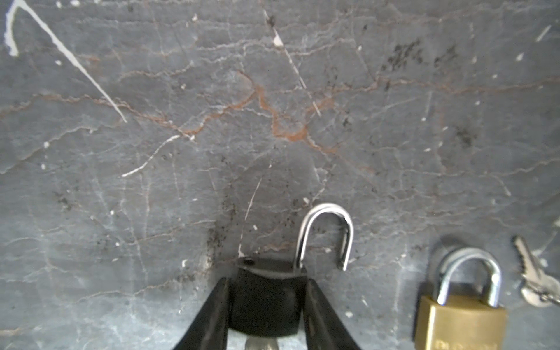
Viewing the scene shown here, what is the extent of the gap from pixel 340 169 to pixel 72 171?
125 millimetres

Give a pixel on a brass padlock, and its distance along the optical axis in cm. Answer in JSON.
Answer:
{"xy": [460, 321], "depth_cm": 8.8}

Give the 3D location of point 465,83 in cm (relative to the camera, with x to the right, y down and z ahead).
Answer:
(8.9, -3.9, 8.8)

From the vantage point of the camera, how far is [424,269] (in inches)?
3.78

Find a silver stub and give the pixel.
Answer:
(260, 343)

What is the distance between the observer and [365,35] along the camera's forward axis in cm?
8.6

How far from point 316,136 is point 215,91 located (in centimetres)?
5.0

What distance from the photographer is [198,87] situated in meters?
0.088

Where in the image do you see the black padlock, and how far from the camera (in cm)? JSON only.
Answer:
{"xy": [266, 305], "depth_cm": 8.3}

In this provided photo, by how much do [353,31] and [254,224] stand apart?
0.093m

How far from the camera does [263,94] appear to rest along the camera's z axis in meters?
0.089

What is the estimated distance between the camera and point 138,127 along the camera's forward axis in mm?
90

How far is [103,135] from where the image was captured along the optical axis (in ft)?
0.296

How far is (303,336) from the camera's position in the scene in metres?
0.099

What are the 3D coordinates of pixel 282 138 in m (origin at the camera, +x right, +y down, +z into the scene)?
(0.007, -0.016, 0.090)

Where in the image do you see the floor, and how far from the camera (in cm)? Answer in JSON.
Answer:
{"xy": [212, 121], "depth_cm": 9.0}

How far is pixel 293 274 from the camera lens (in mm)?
88

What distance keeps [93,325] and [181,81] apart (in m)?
0.122
